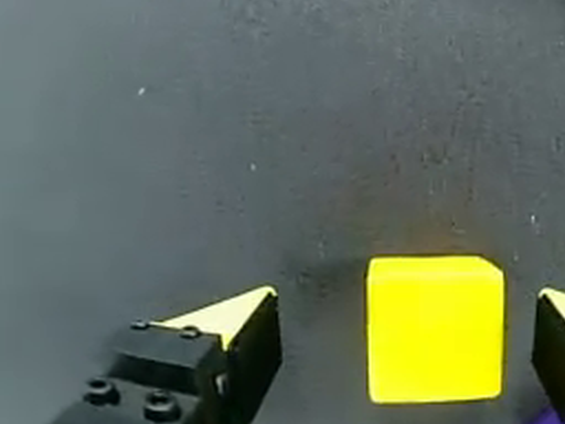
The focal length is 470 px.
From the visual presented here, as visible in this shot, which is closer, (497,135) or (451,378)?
(451,378)

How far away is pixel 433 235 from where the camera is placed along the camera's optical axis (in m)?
0.13

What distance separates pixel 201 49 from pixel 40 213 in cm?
8.3

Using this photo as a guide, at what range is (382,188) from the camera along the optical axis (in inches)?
5.03

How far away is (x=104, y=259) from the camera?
0.15 metres

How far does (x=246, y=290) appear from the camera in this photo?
0.450ft

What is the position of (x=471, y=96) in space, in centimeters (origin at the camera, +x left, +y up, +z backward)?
(-5.3, 3.3, -12.1)

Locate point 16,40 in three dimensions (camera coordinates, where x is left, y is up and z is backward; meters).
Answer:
(0.110, 0.058, -0.154)

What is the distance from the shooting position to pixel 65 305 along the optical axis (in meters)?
0.15

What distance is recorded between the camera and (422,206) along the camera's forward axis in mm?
126

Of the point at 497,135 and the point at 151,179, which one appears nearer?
the point at 497,135

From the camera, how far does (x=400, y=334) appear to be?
0.322ft

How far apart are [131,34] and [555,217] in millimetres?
146

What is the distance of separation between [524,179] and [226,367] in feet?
0.31

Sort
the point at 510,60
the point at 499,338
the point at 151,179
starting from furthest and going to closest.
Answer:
the point at 151,179
the point at 510,60
the point at 499,338

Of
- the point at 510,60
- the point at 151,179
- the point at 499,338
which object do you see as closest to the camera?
the point at 499,338

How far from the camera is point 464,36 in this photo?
12.1 cm

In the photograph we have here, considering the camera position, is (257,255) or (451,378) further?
(257,255)

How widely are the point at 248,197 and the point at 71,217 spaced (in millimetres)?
65

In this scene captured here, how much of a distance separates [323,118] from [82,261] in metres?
0.09

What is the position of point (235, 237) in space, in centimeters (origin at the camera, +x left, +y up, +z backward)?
(1.4, -0.8, -13.7)

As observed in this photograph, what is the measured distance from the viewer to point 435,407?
0.420 feet

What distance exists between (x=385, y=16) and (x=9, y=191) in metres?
0.15
